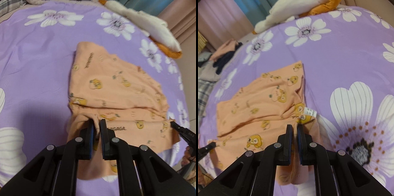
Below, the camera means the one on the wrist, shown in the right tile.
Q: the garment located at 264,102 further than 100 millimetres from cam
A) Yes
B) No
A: A) Yes
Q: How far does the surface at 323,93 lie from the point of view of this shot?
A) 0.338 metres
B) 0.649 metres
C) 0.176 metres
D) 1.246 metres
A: C) 0.176 metres
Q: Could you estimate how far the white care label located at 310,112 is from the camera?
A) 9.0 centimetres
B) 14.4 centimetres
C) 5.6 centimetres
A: B) 14.4 centimetres
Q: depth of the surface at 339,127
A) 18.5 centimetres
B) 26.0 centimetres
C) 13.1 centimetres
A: C) 13.1 centimetres
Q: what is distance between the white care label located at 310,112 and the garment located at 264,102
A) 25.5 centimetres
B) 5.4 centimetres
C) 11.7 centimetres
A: C) 11.7 centimetres
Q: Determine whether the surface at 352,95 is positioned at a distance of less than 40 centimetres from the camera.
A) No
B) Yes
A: B) Yes
